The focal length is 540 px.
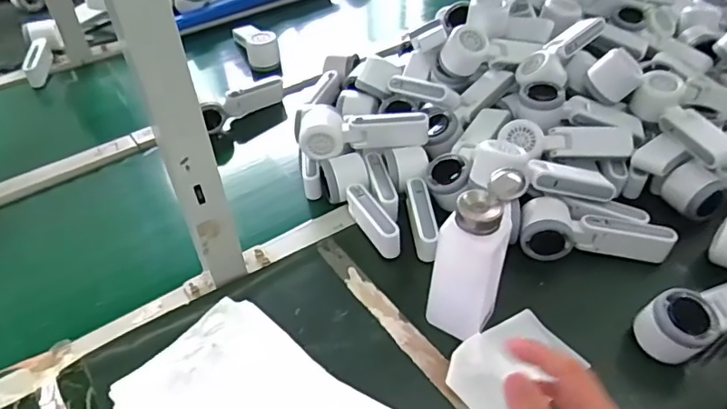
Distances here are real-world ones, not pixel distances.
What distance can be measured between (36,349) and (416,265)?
0.43 meters

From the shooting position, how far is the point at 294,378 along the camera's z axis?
0.48 m

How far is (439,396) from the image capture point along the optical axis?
513 millimetres

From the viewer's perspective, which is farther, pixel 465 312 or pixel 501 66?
pixel 501 66

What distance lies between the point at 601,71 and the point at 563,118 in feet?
0.25

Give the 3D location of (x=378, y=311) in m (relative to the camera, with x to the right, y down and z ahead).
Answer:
(0.016, 0.116, 0.588)

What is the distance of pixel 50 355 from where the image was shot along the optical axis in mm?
561

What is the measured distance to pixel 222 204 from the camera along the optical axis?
0.55m

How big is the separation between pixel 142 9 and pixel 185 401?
0.31 meters

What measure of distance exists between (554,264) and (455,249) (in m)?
0.20

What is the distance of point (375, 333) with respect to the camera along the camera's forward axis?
0.57 m

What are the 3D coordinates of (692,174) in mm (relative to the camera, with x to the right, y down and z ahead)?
(411, -38, 681)

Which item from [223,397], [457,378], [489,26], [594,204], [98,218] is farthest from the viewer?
[489,26]

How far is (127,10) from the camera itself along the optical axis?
398mm

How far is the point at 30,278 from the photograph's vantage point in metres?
0.65

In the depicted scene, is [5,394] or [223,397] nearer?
[223,397]

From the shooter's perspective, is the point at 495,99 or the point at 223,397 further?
the point at 495,99

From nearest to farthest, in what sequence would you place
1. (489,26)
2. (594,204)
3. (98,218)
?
(594,204)
(98,218)
(489,26)

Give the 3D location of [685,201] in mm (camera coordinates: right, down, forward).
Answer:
(393, -4, 666)

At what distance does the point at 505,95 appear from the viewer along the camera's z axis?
0.78 metres

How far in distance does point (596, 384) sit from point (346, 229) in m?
0.38

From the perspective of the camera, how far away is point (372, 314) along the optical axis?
585mm

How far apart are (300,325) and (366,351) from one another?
75 mm
